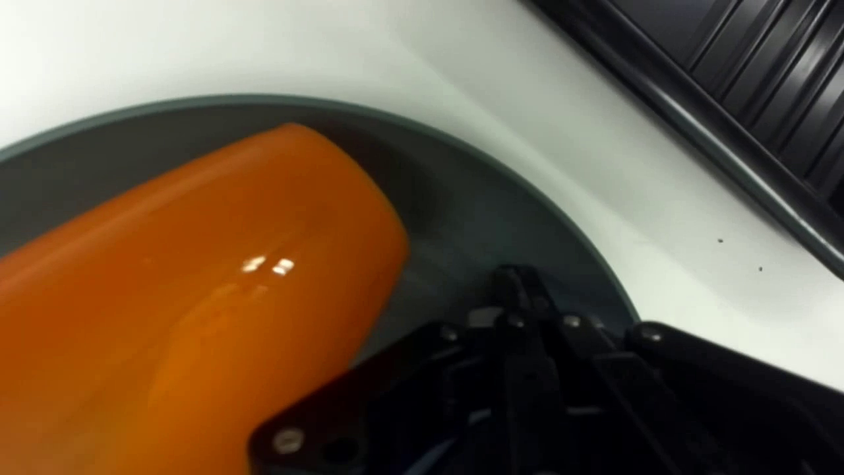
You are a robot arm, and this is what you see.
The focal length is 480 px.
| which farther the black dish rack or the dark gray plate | black dish rack |
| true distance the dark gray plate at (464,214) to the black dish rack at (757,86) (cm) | 13 |
